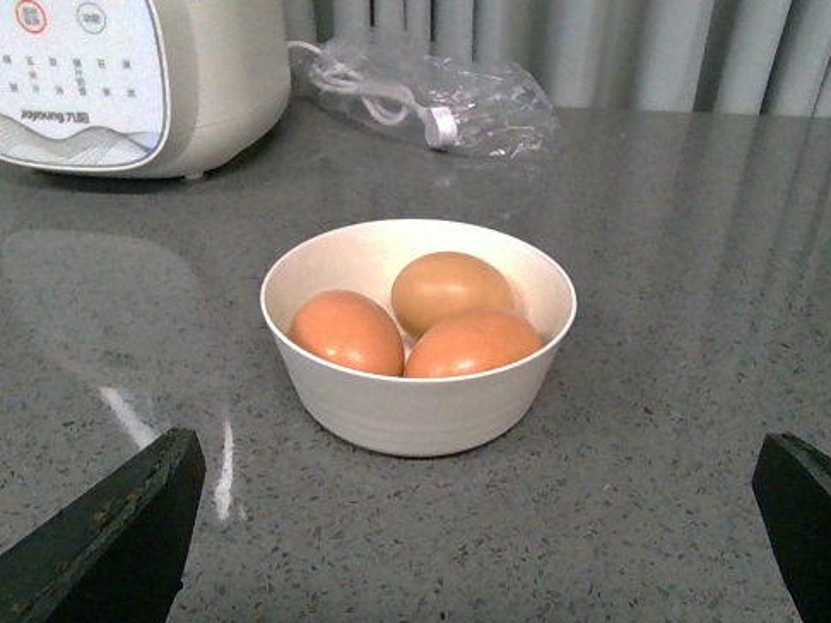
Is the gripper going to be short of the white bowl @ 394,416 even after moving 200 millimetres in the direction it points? No.
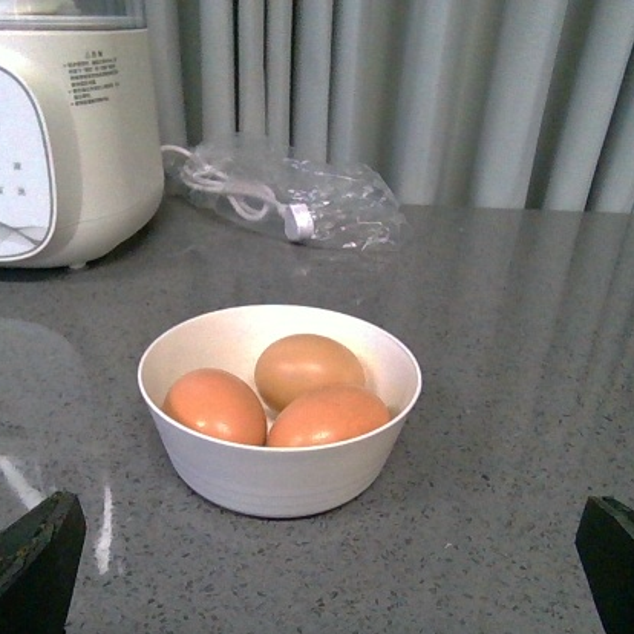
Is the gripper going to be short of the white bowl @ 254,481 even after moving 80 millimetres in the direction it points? Yes.
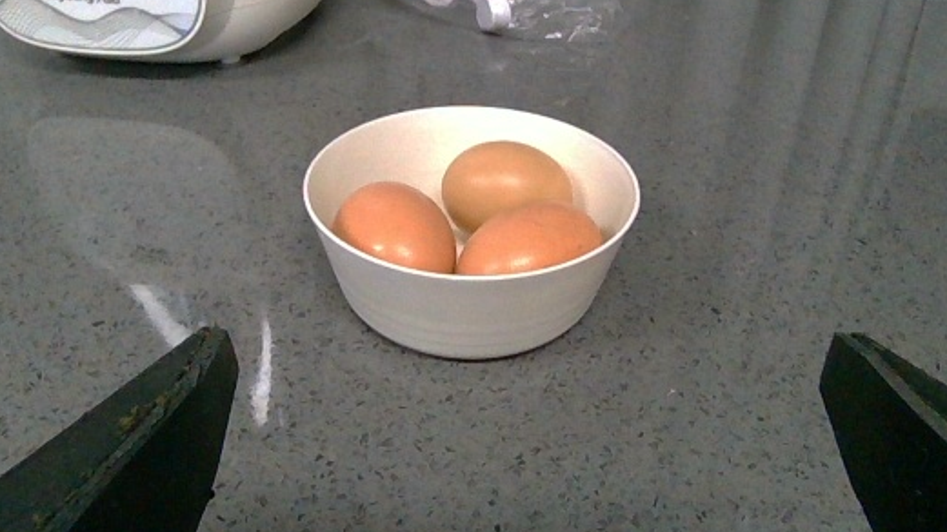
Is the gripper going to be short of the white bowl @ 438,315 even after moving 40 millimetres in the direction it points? Yes.
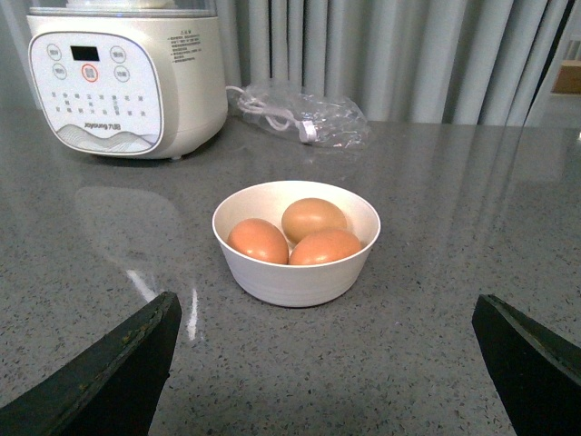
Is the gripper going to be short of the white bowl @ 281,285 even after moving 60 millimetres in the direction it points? Yes.
